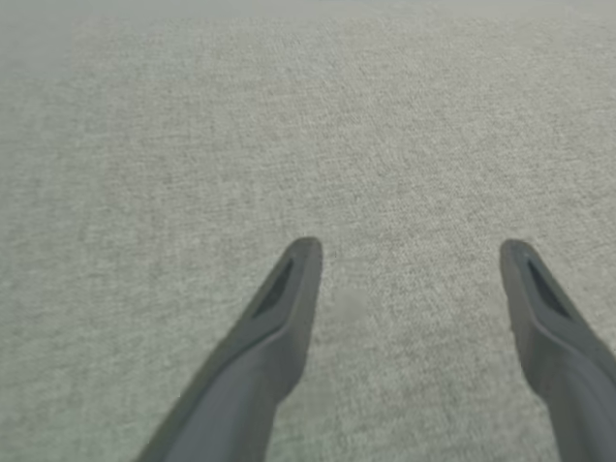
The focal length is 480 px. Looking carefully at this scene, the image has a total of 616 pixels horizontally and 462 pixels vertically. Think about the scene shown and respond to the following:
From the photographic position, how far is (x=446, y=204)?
15.1cm

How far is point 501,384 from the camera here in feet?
0.36

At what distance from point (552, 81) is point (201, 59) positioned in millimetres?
165

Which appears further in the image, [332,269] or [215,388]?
[332,269]

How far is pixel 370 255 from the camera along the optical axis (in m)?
0.14

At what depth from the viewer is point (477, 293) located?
0.13 meters

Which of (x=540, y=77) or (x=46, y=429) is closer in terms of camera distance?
(x=46, y=429)

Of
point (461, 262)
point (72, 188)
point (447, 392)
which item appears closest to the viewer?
point (447, 392)

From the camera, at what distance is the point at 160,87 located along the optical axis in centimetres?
22.0

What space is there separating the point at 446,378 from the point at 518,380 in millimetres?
18

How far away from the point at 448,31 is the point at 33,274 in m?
0.21

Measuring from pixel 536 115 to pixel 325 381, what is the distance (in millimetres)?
141

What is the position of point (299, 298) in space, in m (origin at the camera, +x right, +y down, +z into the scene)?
(-0.001, 0.012, 0.090)

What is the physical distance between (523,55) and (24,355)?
23.0cm

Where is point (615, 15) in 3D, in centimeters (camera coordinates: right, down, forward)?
(19.0, -13.8, 26.0)

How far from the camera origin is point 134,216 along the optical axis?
0.521 ft

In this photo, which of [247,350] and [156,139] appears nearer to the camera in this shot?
[247,350]

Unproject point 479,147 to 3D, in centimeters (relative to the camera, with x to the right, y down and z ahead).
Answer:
(6.4, -3.2, 17.1)

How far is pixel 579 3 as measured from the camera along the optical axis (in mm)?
272

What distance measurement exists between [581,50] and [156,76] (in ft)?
0.69

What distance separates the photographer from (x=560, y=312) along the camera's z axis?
7.6 cm

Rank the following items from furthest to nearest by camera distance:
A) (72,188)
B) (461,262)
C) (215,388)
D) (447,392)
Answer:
(72,188), (461,262), (447,392), (215,388)

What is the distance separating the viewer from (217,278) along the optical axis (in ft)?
0.45
